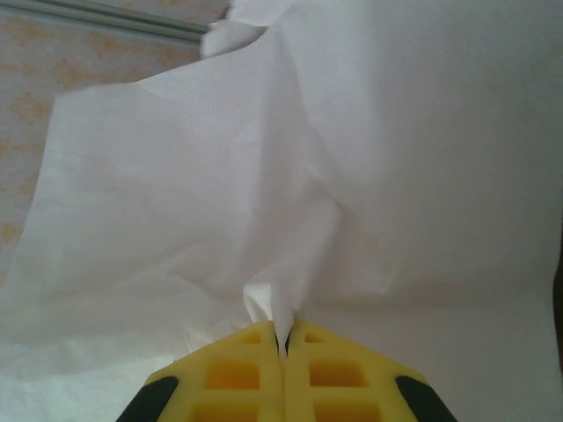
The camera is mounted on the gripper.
Measured from the camera, pixel column 147, row 51 sits behind pixel column 294, row 340 by 651 mm.
Relative to the camera, pixel column 16, row 17 sits at a depth of 605 mm.
The camera's distance to pixel column 106, row 54 comes out to 682 mm.
In this image, the depth of pixel column 26, row 207 is roughly 583 mm.
In the comparison between pixel column 256, row 365 and pixel column 49, row 106, the closer to the camera is pixel column 256, row 365.
